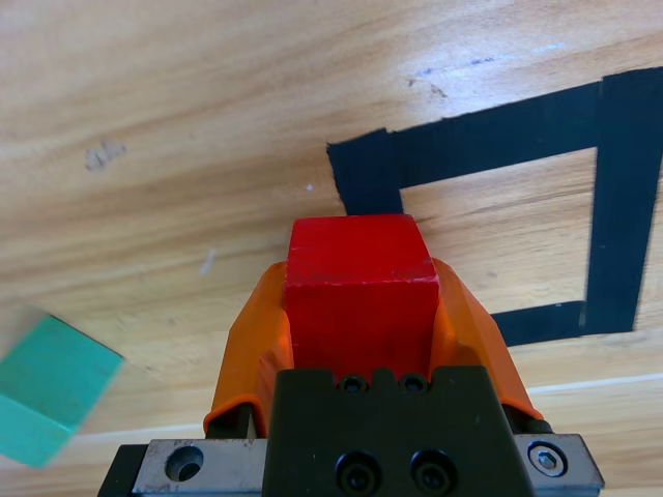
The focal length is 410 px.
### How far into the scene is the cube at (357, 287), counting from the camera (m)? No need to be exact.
0.10 m

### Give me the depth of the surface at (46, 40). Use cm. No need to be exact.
12 cm

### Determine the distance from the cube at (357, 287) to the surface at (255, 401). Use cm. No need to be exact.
4 cm

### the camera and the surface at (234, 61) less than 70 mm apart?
no

